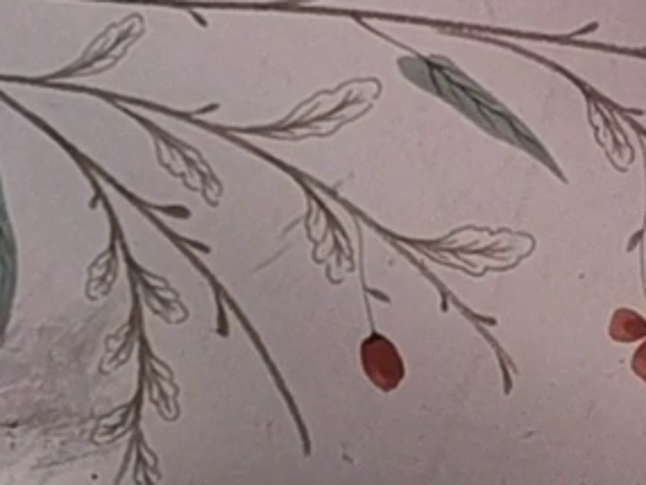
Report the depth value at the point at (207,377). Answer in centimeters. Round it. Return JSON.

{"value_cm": 11}

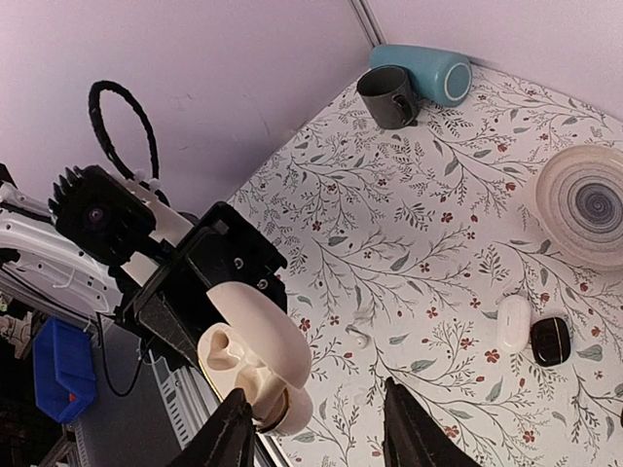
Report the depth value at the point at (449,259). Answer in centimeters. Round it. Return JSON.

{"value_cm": 41}

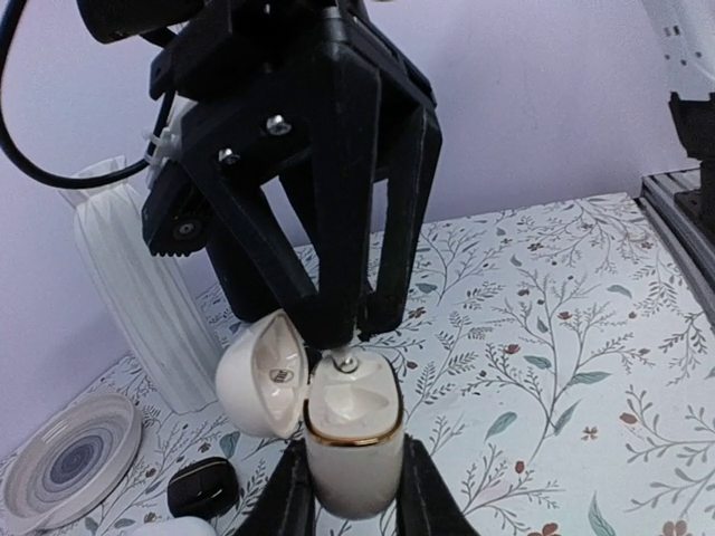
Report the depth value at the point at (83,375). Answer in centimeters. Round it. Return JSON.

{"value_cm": 45}

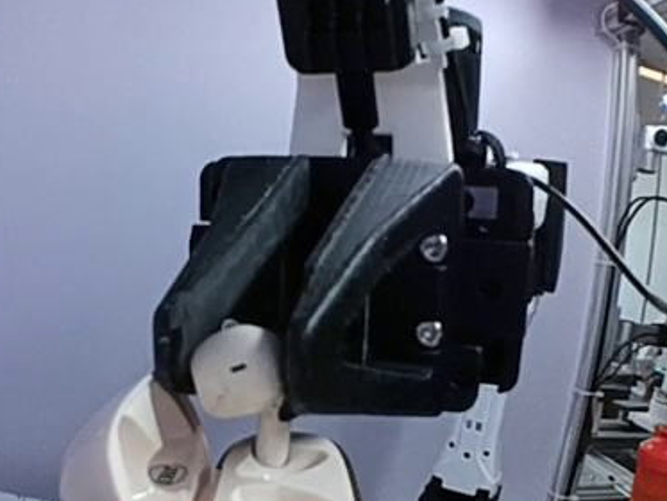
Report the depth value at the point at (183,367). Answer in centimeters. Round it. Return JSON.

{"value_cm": 10}

